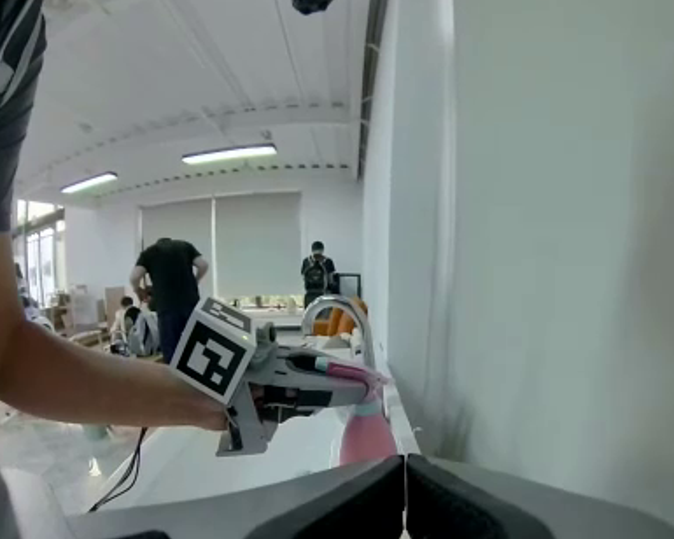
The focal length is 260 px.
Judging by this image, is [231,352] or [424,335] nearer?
[231,352]

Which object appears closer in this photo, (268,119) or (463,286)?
(463,286)

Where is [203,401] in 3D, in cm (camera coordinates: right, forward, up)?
(-15.2, 26.5, -13.5)

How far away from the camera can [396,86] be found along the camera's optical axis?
2.333 feet

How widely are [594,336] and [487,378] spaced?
298mm

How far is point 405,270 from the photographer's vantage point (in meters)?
0.714

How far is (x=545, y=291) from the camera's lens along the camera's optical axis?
0.990 feet

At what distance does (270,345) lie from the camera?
11.33 inches

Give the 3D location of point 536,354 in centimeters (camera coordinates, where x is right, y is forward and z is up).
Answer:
(29.7, 30.9, -12.2)

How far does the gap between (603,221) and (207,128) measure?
3525 mm

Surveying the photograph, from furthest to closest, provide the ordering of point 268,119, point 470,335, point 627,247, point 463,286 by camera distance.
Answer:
point 268,119, point 463,286, point 470,335, point 627,247

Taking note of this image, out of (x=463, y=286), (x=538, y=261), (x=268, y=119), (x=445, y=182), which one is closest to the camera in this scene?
(x=538, y=261)

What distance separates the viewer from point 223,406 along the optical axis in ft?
0.852

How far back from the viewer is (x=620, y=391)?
151 mm

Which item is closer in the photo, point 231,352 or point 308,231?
point 231,352

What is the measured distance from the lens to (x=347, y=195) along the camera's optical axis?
13.826 feet

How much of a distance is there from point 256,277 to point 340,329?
2.658m

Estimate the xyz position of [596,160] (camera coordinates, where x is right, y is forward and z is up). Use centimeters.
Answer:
(28.0, 20.8, 14.5)

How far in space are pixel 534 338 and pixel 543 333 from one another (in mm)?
23

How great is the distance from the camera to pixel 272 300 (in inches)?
175.58

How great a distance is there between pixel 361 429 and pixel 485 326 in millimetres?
362

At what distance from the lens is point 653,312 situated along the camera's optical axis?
129mm

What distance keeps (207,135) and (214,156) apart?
25.0 centimetres
